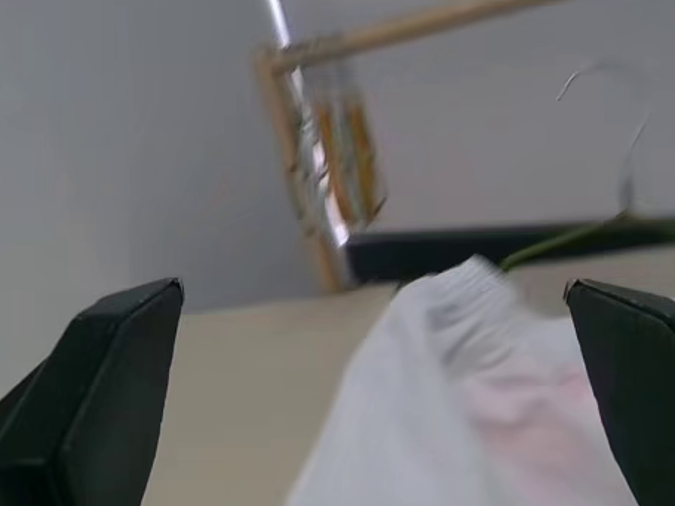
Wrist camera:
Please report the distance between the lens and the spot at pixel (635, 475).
Maybe 8.7 cm.
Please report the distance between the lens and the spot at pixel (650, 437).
Maybe 8.2 cm.
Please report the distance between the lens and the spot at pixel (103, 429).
Maybe 6.6 cm.
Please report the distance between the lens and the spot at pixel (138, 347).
Maybe 7.8 cm.
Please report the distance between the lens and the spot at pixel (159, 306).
Maybe 8.9 cm.
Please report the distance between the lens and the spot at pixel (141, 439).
Maybe 7.8 cm.
